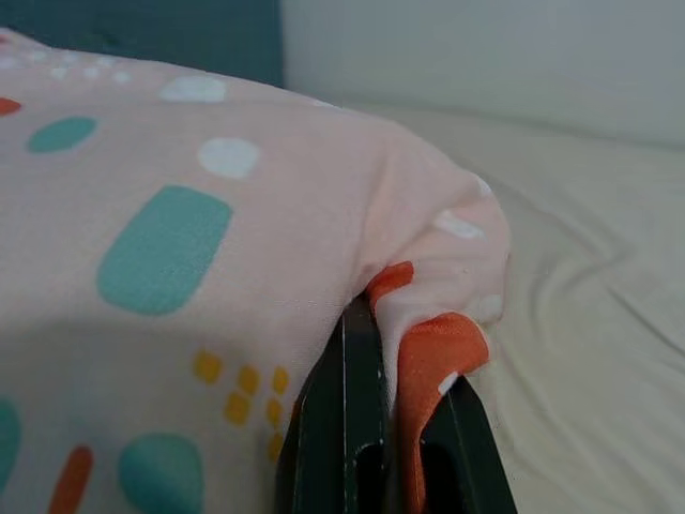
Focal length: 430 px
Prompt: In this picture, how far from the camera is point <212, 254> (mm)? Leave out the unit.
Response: 73

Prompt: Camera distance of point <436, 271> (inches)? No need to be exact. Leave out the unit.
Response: 4

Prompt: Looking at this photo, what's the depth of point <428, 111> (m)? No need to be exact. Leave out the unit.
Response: 0.85

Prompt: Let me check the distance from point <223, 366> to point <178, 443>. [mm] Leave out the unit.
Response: 12

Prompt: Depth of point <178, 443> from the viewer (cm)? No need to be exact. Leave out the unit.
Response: 6

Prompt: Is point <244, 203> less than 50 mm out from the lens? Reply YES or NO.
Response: NO

